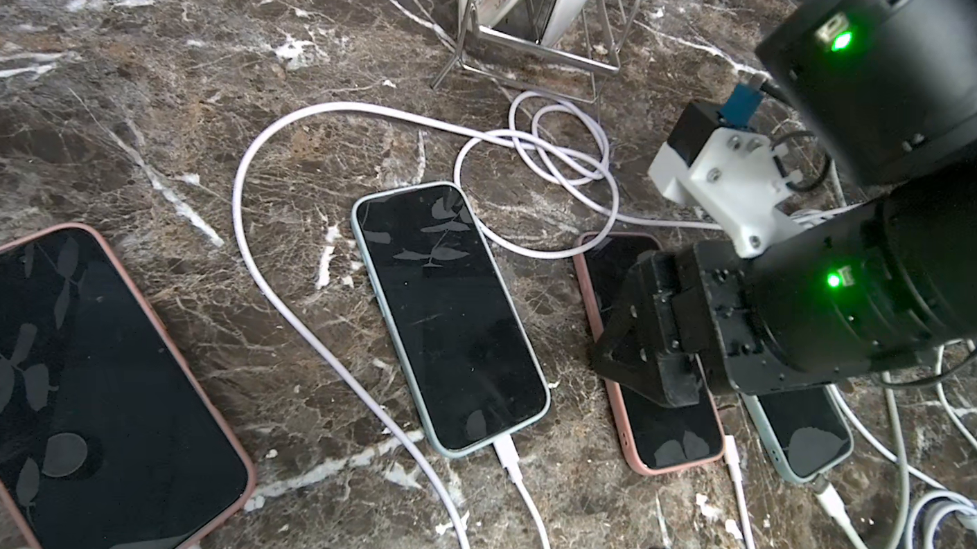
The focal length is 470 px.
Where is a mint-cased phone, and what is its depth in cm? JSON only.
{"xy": [447, 315], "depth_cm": 26.7}
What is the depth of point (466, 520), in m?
0.239
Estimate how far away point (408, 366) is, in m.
0.250
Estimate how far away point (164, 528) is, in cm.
19.1
